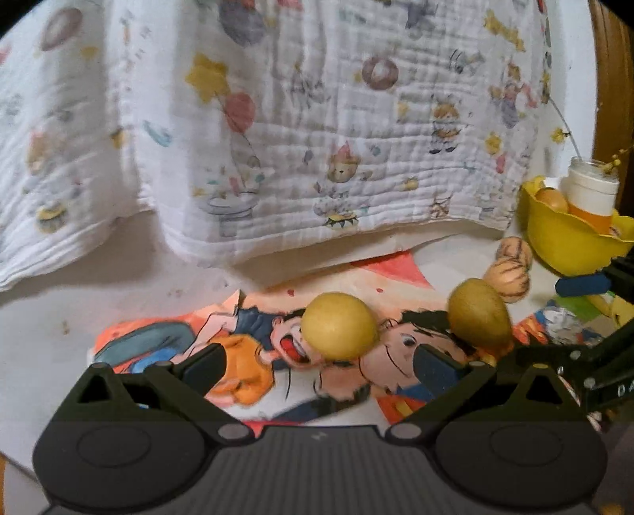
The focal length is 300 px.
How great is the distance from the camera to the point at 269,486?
42 millimetres

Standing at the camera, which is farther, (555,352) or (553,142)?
(553,142)

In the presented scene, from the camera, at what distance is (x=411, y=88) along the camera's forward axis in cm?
21.8

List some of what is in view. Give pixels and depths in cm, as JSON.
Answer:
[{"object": "oval fruit", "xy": [480, 312], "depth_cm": 22.2}, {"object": "cartoon-print mat", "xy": [237, 356], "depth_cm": 24.0}, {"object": "round yellow fruit", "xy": [339, 326], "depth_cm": 22.1}]

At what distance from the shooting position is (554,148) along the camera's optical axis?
348mm

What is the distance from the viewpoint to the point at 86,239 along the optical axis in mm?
173

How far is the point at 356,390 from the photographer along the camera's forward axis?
217 mm

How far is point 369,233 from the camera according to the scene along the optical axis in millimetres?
293

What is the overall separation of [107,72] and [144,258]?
170 mm

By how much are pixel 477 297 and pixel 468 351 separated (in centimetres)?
5.1

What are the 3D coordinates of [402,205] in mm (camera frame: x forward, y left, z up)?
(279, -82, 69)

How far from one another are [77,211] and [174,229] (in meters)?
0.089

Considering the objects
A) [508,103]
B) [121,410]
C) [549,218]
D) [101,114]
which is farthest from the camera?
[549,218]

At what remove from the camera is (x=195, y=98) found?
5.27 inches

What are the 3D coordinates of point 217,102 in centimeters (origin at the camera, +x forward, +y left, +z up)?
(14.4, 6.1, 10.1)

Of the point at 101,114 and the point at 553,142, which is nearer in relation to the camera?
the point at 101,114

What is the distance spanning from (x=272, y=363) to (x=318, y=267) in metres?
0.103

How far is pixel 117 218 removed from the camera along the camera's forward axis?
0.195 meters
